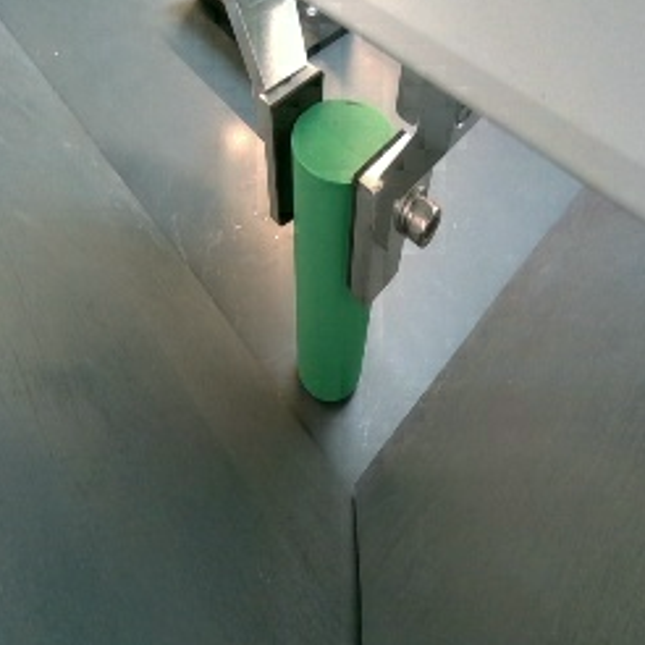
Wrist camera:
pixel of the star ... star not found
